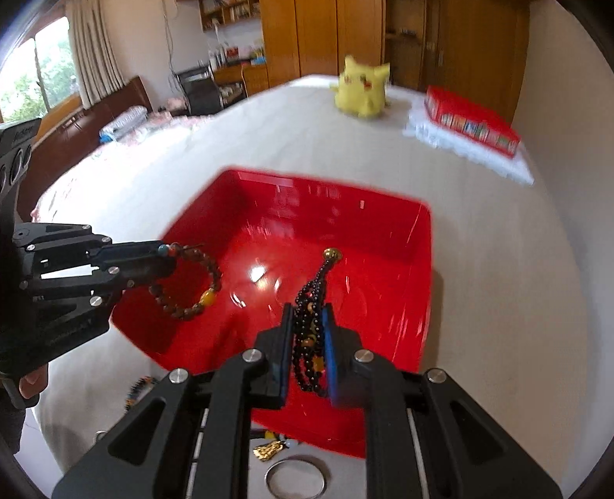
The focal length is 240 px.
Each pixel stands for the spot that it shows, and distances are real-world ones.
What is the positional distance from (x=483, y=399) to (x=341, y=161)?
0.396 m

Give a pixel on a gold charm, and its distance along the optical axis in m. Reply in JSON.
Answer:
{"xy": [270, 451], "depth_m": 0.141}

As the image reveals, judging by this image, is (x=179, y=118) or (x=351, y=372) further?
(x=179, y=118)

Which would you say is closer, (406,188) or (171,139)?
(406,188)

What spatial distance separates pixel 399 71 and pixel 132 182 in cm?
217.9

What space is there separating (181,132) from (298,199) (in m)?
1.631

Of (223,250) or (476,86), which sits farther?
(476,86)

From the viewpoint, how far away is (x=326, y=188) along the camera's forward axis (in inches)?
9.98

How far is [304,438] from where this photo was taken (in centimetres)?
12.2

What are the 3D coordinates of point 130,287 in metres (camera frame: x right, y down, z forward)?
(-0.109, 0.023, 0.116)

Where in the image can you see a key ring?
[297, 478]

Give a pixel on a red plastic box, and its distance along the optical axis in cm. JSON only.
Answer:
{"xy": [400, 247], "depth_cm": 26.2}

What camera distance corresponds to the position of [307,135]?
0.460 meters

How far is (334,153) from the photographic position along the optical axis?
40.5 cm

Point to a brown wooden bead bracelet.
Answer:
(198, 286)

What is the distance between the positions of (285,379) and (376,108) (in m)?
0.593

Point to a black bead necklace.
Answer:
(313,305)

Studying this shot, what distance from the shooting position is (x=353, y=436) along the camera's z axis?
0.490 feet

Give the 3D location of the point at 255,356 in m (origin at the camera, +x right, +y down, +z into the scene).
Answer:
(-0.018, 0.036, 0.074)

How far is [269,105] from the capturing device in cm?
61.7

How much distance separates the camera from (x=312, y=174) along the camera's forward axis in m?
0.366

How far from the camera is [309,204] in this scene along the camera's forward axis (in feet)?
0.902
